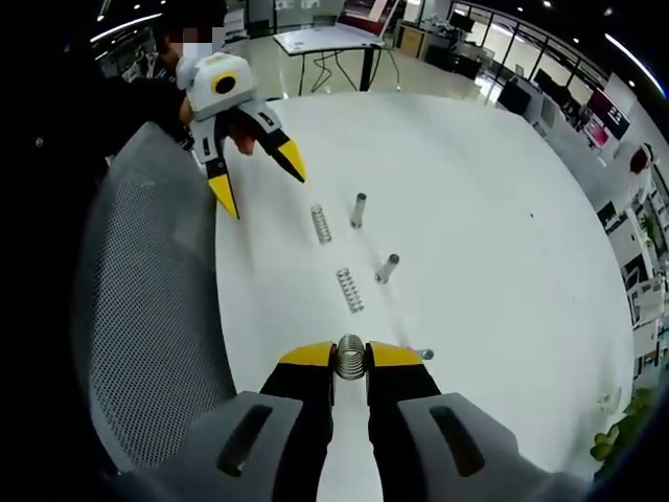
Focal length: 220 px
the spot at column 171, row 279 z-depth:
8.3 inches
sensor-to-held spring at column 352, row 355 distance:
4.4 inches
deeper object, the spot at column 231, row 219 vs the spot at column 246, row 122:
the spot at column 231, row 219
range the held spring at column 352, row 355 to the spot at column 246, row 122:
10.1 inches
camera depth of the spot at column 466, row 418:
1.6 inches
the spot at column 466, row 418 → the spot at column 292, row 75 length:
112.1 inches
greater camera distance (the spot at column 292, row 75, the spot at column 415, row 86):
the spot at column 415, row 86
